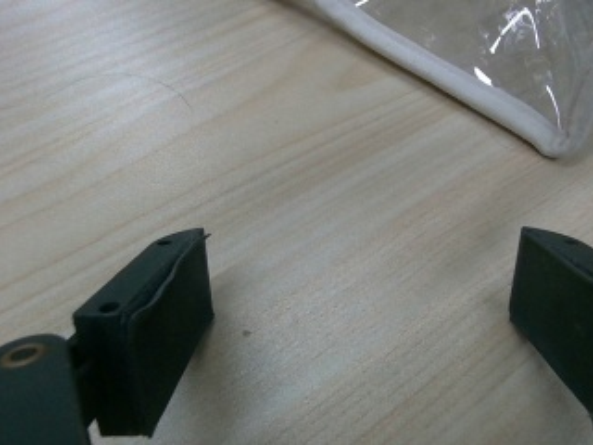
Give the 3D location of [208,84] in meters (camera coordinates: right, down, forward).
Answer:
(-0.030, -0.048, 0.142)

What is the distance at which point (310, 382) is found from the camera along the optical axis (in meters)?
0.091

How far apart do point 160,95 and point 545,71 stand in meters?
0.137

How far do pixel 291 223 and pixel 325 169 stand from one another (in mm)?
21

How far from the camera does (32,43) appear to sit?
0.157 m

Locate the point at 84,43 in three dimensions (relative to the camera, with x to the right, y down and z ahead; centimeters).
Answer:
(-7.9, -6.7, 15.6)

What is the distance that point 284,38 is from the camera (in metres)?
0.155

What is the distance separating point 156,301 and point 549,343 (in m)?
0.072

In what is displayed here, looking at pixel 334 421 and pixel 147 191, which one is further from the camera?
pixel 147 191

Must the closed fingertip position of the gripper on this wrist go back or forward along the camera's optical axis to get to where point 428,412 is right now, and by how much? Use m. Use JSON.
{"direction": "back", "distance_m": 0.025}

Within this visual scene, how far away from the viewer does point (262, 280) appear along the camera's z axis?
0.343ft

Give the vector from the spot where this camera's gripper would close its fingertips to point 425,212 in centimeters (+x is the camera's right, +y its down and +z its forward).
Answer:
(1.7, -0.9, 0.1)

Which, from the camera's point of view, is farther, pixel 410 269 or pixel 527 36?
pixel 527 36

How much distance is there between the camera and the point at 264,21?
160mm

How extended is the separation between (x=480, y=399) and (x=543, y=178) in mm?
70

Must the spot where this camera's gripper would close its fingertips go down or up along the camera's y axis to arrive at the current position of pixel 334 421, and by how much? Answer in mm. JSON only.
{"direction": "down", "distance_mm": 37}

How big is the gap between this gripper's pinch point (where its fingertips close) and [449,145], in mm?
44

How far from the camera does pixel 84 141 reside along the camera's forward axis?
13.1 centimetres

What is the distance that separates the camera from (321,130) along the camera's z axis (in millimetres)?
129

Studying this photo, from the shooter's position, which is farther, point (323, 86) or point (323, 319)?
point (323, 86)

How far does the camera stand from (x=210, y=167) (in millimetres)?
123

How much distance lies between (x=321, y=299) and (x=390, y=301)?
0.017 meters

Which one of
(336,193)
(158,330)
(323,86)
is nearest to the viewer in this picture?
(158,330)

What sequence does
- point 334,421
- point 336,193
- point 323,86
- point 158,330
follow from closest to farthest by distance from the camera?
point 158,330, point 334,421, point 336,193, point 323,86

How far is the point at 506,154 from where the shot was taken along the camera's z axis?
121mm

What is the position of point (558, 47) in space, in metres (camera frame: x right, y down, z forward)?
(0.100, -0.067, 0.145)

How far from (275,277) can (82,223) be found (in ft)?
0.185
